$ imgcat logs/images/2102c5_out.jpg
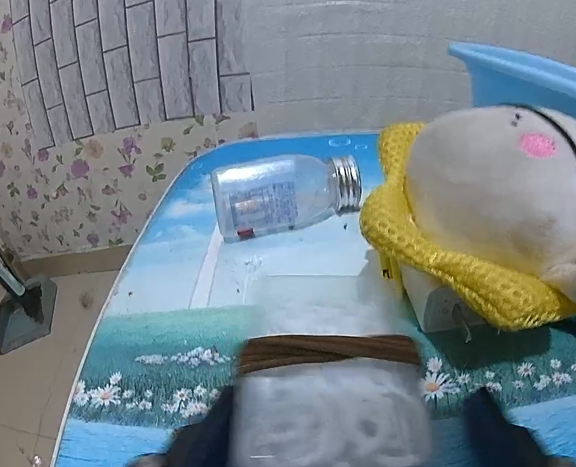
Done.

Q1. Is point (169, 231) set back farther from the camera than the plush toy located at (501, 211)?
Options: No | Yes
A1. Yes

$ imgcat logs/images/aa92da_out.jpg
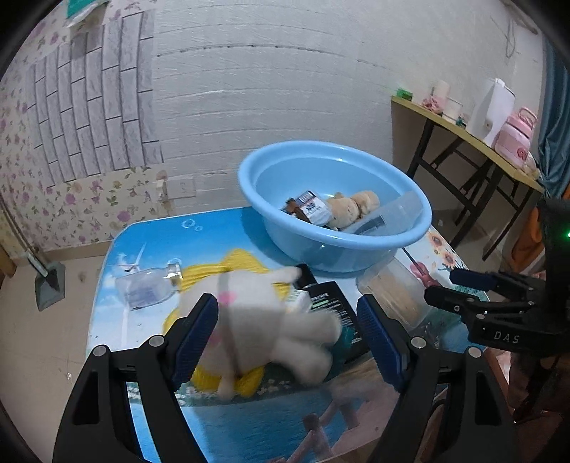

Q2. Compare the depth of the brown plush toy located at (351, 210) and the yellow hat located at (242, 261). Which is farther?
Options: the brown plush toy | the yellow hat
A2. the brown plush toy

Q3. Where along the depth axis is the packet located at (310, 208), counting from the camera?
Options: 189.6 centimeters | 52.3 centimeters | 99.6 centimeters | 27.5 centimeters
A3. 27.5 centimeters

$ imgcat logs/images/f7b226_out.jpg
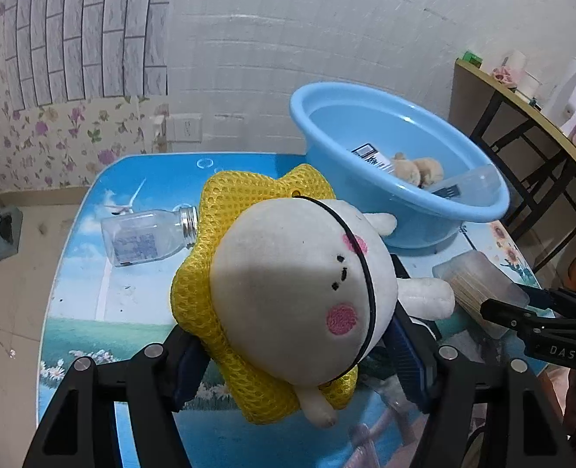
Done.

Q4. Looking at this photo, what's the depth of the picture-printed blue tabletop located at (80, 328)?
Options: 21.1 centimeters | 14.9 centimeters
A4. 14.9 centimeters

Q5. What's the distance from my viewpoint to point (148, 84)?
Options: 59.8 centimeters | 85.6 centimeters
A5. 59.8 centimeters

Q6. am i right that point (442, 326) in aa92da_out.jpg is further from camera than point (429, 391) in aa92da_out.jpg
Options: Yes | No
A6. Yes

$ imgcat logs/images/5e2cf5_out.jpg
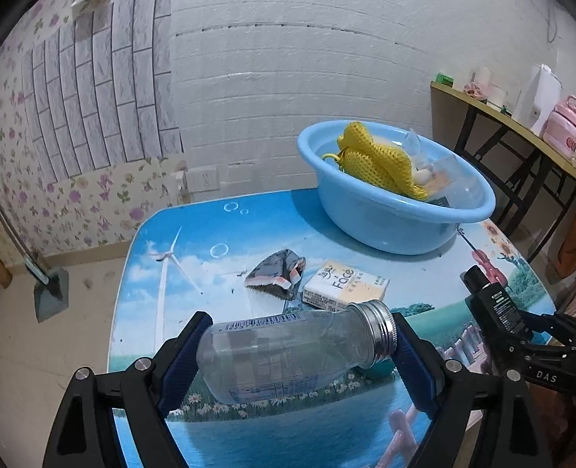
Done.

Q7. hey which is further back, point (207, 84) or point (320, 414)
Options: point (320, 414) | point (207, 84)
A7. point (207, 84)

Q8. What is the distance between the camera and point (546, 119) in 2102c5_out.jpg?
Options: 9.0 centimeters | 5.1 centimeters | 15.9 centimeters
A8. 9.0 centimeters

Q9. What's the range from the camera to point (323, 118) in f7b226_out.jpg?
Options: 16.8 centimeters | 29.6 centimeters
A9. 29.6 centimeters

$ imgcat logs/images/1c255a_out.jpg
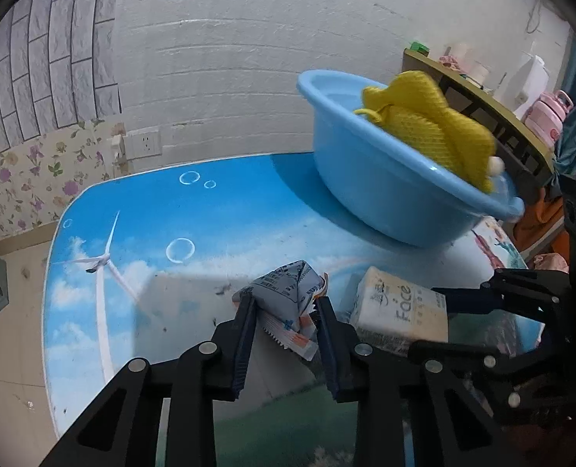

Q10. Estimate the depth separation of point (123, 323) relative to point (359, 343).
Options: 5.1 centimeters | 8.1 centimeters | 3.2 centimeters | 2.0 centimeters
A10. 3.2 centimeters

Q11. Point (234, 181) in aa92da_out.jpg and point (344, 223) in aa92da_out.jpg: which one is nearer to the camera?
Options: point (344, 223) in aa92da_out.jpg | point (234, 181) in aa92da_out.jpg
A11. point (344, 223) in aa92da_out.jpg

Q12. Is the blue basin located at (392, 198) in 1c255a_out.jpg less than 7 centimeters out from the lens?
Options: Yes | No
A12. No

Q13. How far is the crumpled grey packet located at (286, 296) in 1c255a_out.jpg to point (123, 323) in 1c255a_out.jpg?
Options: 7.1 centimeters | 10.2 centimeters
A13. 10.2 centimeters

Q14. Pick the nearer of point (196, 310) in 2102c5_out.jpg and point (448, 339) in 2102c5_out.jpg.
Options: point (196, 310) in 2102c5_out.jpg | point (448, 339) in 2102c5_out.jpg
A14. point (448, 339) in 2102c5_out.jpg

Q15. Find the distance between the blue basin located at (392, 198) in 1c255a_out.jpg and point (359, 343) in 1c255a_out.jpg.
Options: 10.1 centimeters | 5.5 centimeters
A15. 10.1 centimeters

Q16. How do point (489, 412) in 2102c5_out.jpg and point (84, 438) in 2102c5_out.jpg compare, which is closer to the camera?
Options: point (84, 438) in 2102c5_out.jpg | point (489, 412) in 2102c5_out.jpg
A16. point (489, 412) in 2102c5_out.jpg

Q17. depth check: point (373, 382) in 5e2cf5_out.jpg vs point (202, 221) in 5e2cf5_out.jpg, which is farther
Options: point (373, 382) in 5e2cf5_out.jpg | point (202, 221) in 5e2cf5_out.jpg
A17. point (202, 221) in 5e2cf5_out.jpg

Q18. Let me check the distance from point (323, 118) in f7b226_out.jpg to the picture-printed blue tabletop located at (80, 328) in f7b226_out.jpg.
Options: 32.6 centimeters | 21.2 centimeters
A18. 32.6 centimeters

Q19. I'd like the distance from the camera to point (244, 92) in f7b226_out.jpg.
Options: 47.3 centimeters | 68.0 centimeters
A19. 68.0 centimeters

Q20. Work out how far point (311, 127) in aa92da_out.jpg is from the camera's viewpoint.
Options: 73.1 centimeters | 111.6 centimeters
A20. 73.1 centimeters

